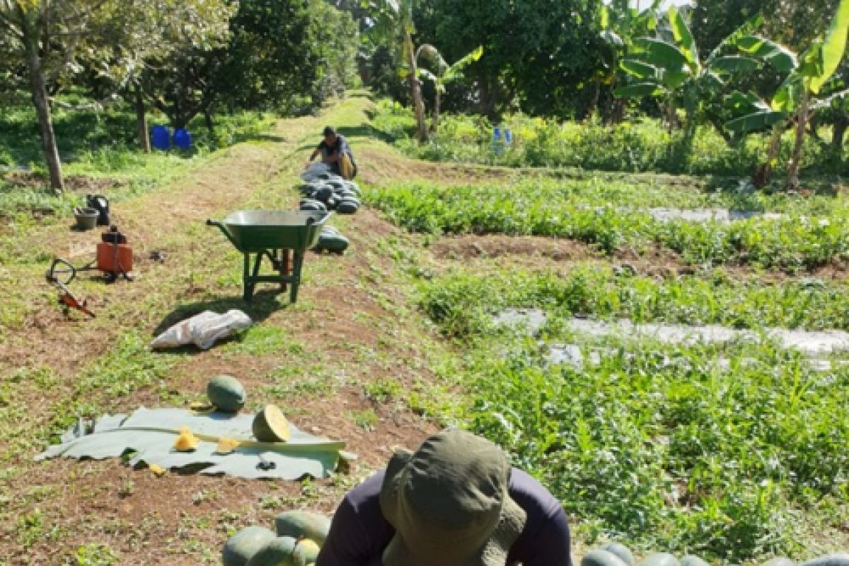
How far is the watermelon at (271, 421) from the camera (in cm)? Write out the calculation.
Edge pixels: (251, 426), (290, 426)
Actual span ≈ 22.6 cm
Span in pixels = 290 − 251 = 39 px
Focal length ≈ 740 px
Depth = focal length × actual span ÷ span in pixels = 740 × 22.6 ÷ 39 = 428.8 cm
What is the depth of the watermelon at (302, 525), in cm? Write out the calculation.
Edge pixels: (275, 519), (328, 531)
Actual span ≈ 23.1 cm
Span in pixels = √((328 − 275)² + (531 − 519)²) = 54 px
Depth = focal length × actual span ÷ span in pixels = 740 × 23.1 ÷ 54 = 316.6 cm
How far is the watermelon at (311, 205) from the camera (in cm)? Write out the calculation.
Edge pixels: (299, 205), (326, 206)
Actual span ≈ 35.8 cm
Span in pixels = √((326 − 299)² + (206 − 205)²) = 27 px
Depth = focal length × actual span ÷ span in pixels = 740 × 35.8 ÷ 27 = 981.2 cm
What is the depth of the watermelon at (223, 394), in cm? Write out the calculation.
Edge pixels: (206, 394), (246, 394)
Actual span ≈ 25.4 cm
Span in pixels = 246 − 206 = 40 px
Depth = focal length × actual span ÷ span in pixels = 740 × 25.4 ÷ 40 = 469.9 cm
